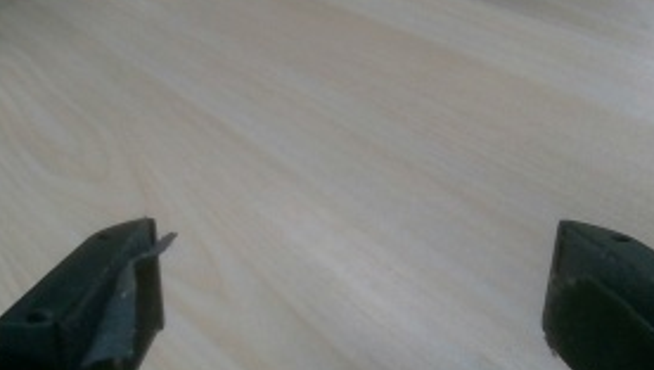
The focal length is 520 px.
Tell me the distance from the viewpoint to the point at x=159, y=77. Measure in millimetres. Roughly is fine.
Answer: 230 millimeters
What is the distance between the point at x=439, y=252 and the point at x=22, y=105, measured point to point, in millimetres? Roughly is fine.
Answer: 203 millimeters
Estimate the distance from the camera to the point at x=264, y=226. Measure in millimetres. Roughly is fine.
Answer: 168 millimeters
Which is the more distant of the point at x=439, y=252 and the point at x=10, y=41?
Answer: the point at x=10, y=41
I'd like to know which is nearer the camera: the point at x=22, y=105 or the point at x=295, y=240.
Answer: the point at x=295, y=240
